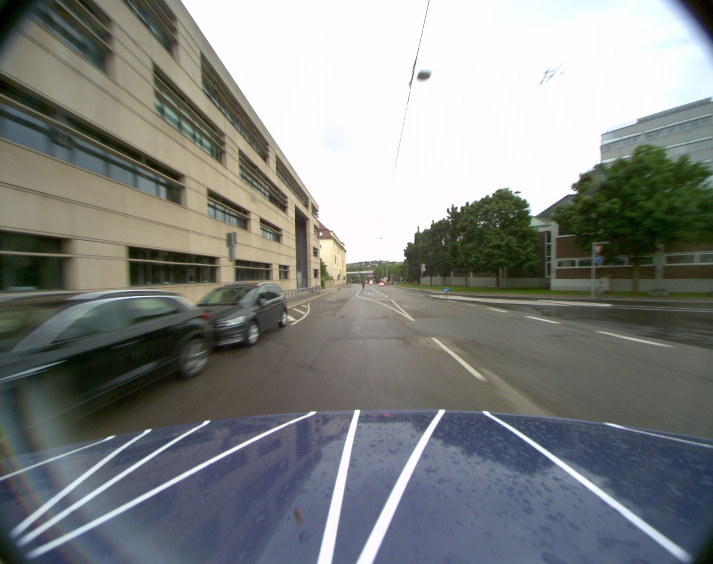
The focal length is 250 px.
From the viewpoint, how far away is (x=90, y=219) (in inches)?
348

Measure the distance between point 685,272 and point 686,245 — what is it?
467cm

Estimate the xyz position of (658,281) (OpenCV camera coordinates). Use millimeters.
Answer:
(25905, -274, 21608)

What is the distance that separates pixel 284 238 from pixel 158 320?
27.2 meters

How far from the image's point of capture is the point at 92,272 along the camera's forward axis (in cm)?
888

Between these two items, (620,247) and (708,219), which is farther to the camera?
(620,247)

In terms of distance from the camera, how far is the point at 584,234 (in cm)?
2065

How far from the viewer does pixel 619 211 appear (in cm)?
2114

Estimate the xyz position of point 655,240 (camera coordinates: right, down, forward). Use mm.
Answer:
(21440, -3156, 18054)

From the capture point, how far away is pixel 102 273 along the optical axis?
921cm

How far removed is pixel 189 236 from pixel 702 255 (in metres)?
37.2

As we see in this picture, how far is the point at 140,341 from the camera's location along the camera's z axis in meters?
3.15

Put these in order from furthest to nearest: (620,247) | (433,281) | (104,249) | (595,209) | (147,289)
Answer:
(433,281)
(620,247)
(595,209)
(147,289)
(104,249)

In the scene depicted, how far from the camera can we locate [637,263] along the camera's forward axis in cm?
1942

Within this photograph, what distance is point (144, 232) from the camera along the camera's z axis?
10999 millimetres

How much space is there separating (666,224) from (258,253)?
96.5 ft

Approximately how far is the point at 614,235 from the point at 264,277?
29203mm

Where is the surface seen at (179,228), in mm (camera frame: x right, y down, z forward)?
(-9316, -2922, 13046)

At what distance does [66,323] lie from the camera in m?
2.71

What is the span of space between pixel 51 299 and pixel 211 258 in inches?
330

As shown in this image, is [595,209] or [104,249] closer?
[104,249]

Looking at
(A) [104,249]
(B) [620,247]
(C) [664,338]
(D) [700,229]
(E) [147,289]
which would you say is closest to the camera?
(C) [664,338]

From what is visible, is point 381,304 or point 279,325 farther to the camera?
point 381,304
